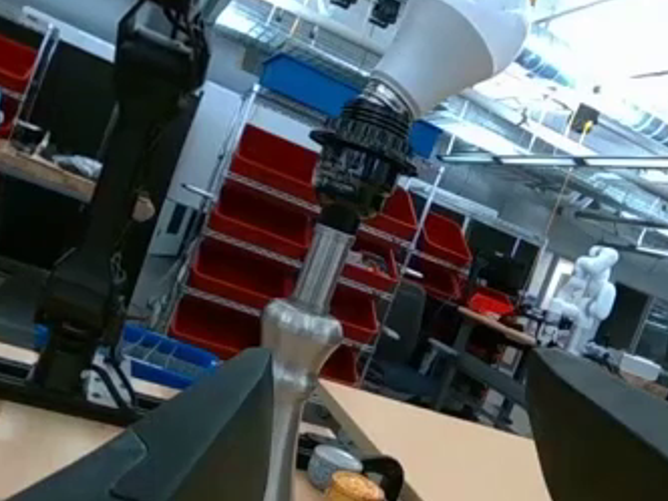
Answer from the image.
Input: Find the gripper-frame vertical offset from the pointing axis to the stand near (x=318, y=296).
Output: Down by 0.069 m.
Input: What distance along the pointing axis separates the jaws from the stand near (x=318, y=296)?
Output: Roughly 0.185 m.
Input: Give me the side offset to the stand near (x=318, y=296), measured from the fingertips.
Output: Left by 0.021 m.
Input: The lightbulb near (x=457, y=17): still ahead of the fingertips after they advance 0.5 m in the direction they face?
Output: No.
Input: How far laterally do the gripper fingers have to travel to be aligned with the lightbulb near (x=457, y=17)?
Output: Right by 0.042 m.
